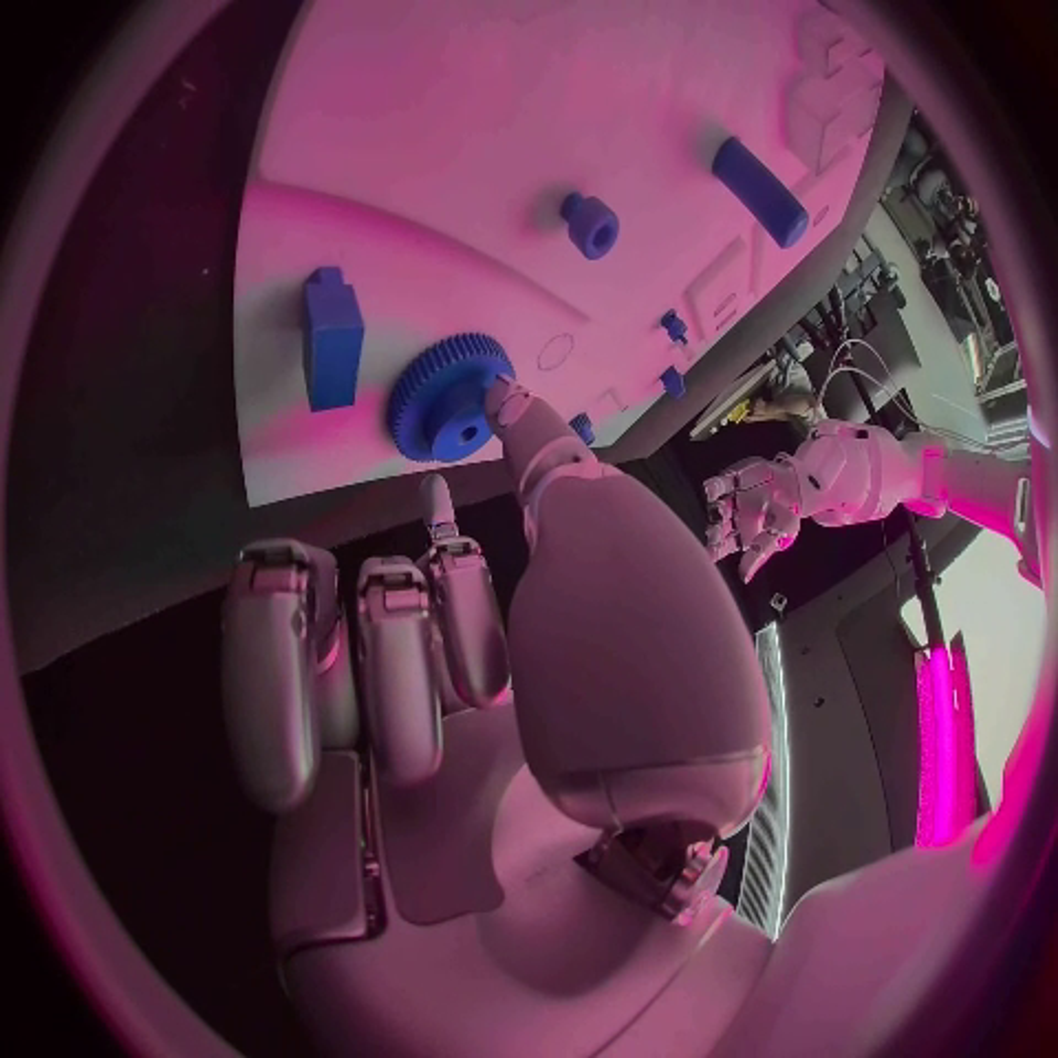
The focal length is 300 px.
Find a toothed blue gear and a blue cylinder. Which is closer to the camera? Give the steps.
Toothed blue gear: at (435, 408), depth ~ 11.3 cm
Blue cylinder: at (594, 225), depth ~ 6.1 cm
Comparison: 6.1 < 11.3
Closer: blue cylinder
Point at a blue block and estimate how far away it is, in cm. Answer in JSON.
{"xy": [331, 325], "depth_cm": 5.2}
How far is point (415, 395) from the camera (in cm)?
10.4
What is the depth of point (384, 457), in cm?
14.7
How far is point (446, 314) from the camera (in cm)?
9.5
